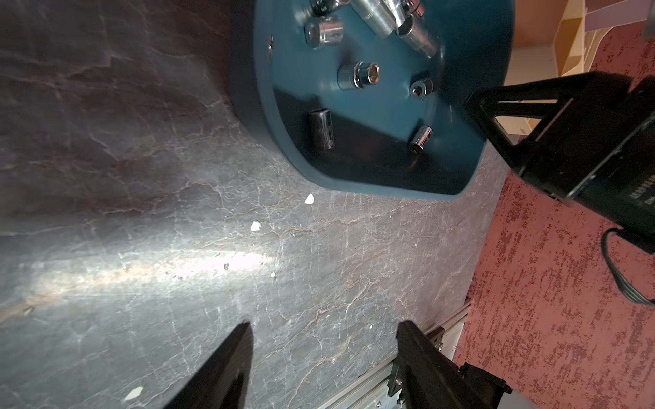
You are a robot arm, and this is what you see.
Q: Does the storage box at (389,103) lie closer than 30 centimeters to the tips of the claw? Yes or no?
A: Yes.
